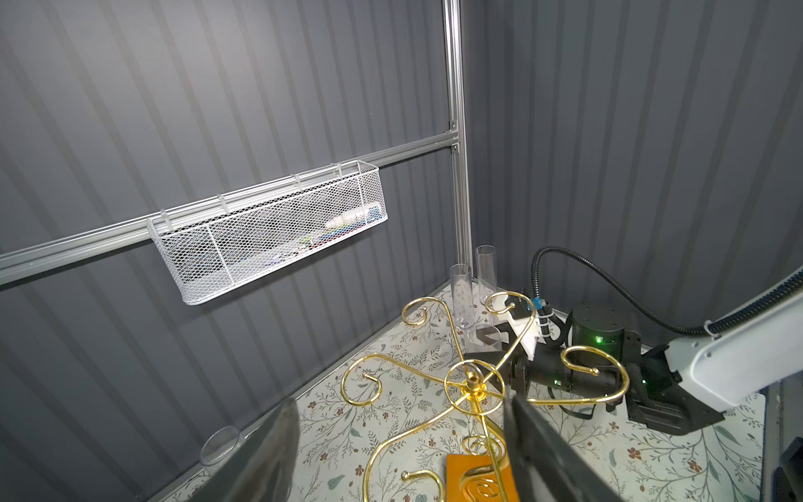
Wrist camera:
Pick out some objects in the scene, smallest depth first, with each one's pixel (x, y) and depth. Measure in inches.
clear glass cup: [221, 446]; 13.8 in
white mesh basket: [208, 259]; 16.7 in

